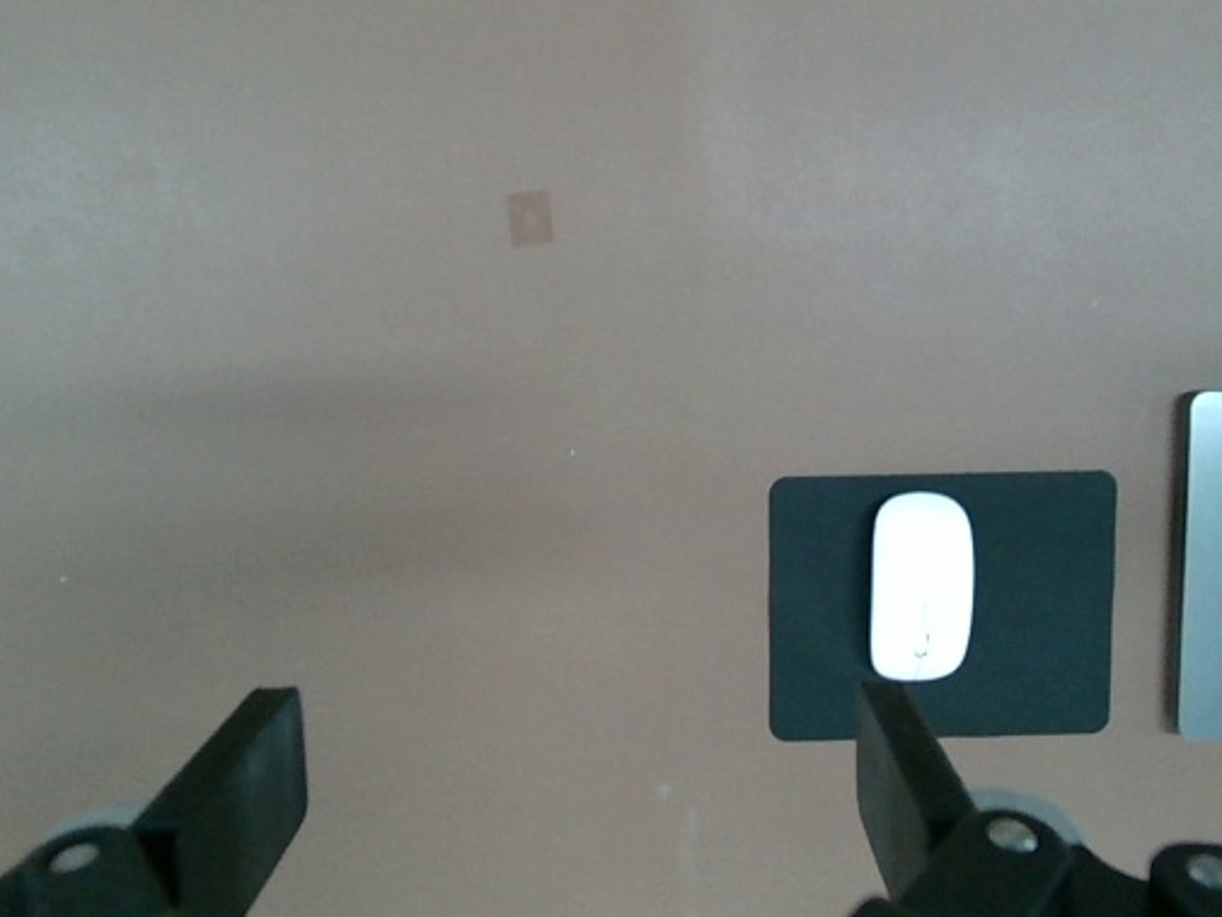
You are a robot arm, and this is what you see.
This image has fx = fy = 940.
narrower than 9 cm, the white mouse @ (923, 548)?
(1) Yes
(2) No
(1) Yes

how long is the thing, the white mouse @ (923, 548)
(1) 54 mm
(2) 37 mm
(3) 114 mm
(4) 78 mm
(3) 114 mm

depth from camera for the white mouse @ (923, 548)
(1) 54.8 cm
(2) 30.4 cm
(1) 54.8 cm

